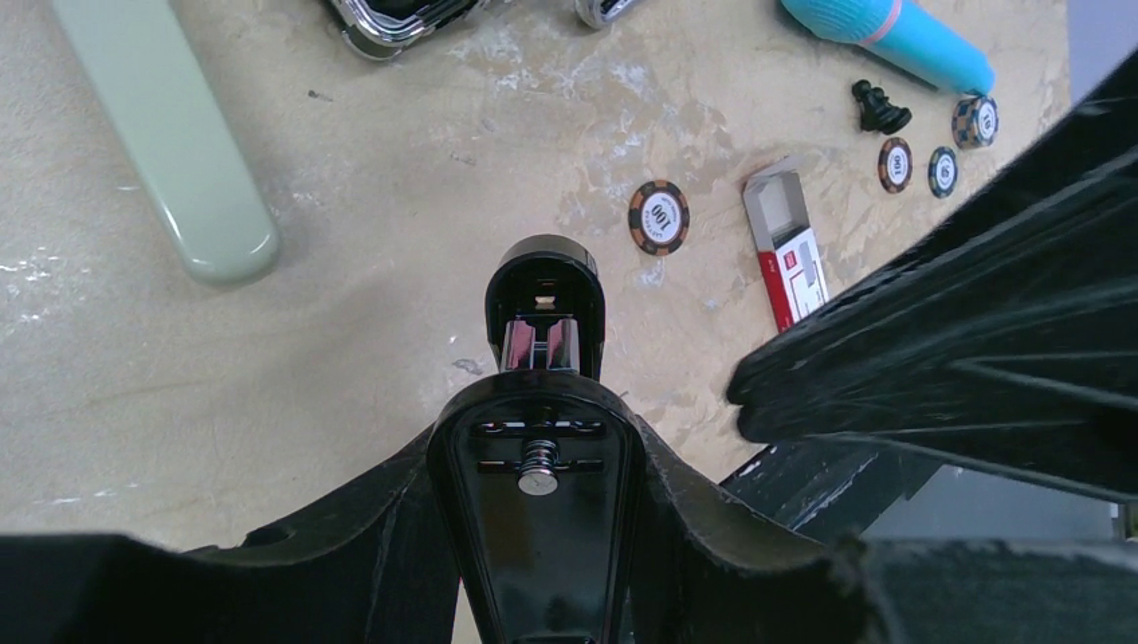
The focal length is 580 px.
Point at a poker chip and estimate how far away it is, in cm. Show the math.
Position in the image: (658, 208)
Opposite edges: (658, 180), (658, 255)
Apparent span = 255 - 180 = 75 px
True span ≈ 3.9 cm
Distance = focal length * true span / apparent span = 580 * 3.9 / 75 = 30.2 cm
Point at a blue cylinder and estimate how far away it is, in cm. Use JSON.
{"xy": [922, 39], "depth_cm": 36.8}
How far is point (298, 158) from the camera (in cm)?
21.6
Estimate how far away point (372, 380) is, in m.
0.240
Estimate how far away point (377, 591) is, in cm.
6.6
